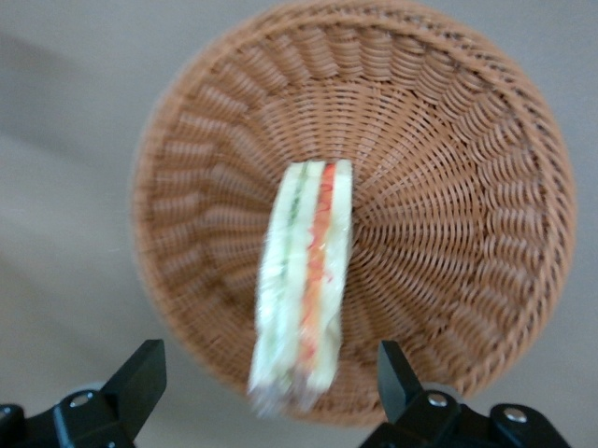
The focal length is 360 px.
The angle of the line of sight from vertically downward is 16 deg.
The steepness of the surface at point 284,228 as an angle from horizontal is 48 deg.
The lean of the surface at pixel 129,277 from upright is 90 deg.
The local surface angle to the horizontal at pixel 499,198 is 65 deg.
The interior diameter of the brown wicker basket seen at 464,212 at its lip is 0.271 m.
